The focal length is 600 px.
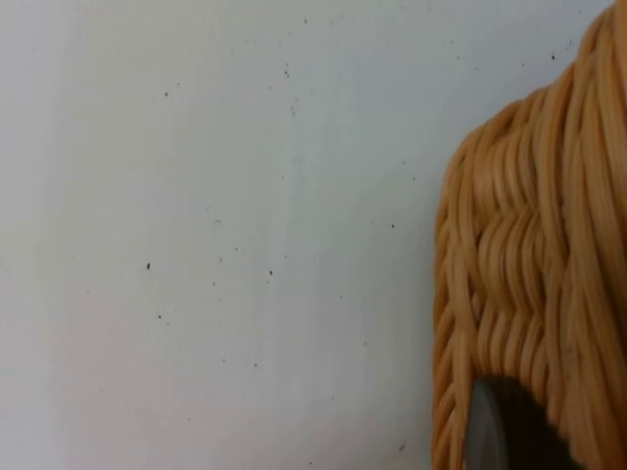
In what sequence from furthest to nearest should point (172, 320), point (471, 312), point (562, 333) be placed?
point (172, 320)
point (471, 312)
point (562, 333)

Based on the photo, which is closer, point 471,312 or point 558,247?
point 558,247

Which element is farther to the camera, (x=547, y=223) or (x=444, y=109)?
(x=444, y=109)

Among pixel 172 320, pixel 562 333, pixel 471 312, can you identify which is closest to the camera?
pixel 562 333

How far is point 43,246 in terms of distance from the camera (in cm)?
14.8

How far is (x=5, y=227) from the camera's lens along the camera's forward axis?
0.470ft

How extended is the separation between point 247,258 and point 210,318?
0.066 feet

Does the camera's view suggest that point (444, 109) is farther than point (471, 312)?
Yes

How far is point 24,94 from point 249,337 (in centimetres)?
8.5

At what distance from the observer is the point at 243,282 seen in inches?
6.77

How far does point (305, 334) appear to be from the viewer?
18.1cm

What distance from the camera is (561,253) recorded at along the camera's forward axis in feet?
0.353

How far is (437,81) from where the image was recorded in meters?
0.197

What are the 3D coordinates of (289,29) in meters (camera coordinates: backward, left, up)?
(-0.174, 0.008, 0.062)

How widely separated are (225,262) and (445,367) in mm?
66

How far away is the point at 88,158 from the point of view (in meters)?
0.152

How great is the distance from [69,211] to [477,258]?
0.099 meters

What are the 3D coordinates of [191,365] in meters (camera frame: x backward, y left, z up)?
(-0.170, 0.035, -0.034)

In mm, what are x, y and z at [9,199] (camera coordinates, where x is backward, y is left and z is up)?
(-143, 73, 11)

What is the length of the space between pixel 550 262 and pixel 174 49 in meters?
0.109

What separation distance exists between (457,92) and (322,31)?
52mm

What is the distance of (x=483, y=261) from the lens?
0.129m

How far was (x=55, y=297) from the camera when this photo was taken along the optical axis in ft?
0.494
